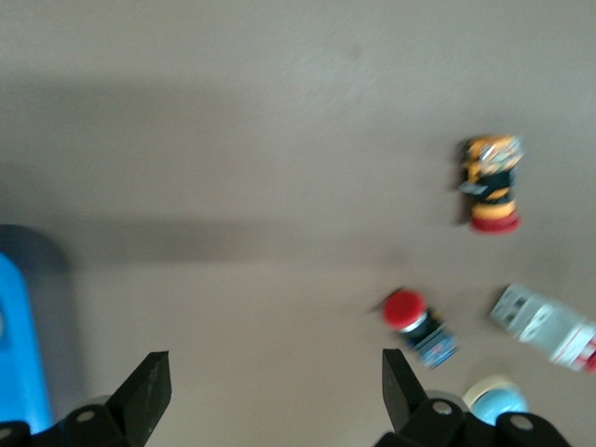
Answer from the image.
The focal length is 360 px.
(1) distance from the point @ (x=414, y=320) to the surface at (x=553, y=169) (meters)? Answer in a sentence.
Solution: Taking depth into account, the point @ (x=414, y=320) and the surface at (x=553, y=169) are 0.187 m apart.
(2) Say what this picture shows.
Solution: A few small colourful objects lie on a pale grey surface, with black gripper fingers and part of a bright blue object at the edges.
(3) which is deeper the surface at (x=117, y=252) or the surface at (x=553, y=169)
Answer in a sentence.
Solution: Of the surface at (x=117, y=252) and the surface at (x=553, y=169), the more distant from the viewpoint is the surface at (x=553, y=169).
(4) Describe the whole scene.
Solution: The camera looks at a plain pale grey surface that is mostly empty on the left and has a handful of small items on the right, including one with an orange top and red base and one with a round red end. Two black gripper fingers reach in from the bottom edge. Part of a bright blue object shows at the lower left, and soft shadows fall across the surface.
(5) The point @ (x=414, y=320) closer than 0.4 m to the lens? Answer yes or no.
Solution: Yes.
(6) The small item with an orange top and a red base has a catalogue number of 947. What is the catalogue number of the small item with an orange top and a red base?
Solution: Its catalogue number is 947.
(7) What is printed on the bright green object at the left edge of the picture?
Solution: The object there is blue, not green.
